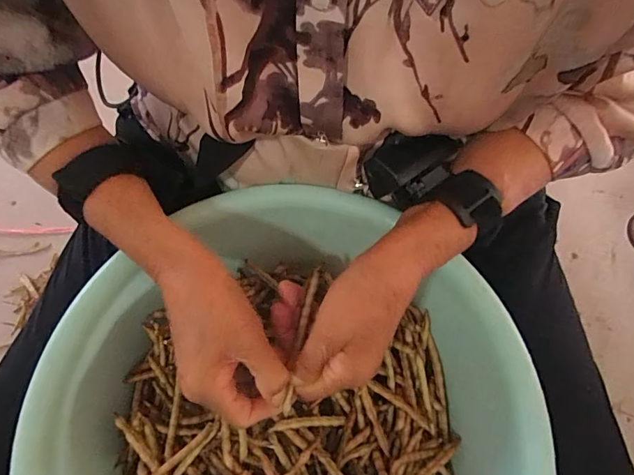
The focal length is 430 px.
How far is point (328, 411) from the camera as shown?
356 millimetres

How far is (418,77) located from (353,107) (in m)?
0.042

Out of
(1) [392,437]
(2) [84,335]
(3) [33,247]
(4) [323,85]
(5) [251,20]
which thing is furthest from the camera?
(3) [33,247]

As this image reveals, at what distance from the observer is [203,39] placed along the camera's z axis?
217mm

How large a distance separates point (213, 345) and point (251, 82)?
0.512 ft

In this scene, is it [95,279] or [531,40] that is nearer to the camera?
[531,40]

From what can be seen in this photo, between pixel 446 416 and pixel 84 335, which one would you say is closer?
pixel 84 335

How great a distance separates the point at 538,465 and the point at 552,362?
6.8cm

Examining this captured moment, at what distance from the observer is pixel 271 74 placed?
0.837 feet

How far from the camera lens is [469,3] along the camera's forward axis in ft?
0.707

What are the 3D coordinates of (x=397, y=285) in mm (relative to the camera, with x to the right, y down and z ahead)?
(49, 30, 269)

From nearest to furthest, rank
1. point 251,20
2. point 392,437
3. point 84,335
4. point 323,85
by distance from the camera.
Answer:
1. point 251,20
2. point 323,85
3. point 84,335
4. point 392,437

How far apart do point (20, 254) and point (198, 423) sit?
66.4 centimetres

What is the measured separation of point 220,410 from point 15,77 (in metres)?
0.243

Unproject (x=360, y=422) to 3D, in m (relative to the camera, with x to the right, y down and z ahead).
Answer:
(0.033, 0.146, 0.345)

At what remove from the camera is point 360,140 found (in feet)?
0.940

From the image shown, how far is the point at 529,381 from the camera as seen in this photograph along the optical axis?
0.968ft

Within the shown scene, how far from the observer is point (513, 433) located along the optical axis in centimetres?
29.4

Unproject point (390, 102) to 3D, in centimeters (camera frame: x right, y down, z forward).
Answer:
(4.2, -7.9, 25.8)

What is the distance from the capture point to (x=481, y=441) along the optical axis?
0.318 metres

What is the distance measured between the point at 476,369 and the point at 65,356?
295mm

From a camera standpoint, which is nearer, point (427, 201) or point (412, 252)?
point (412, 252)

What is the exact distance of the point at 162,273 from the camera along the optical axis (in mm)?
273
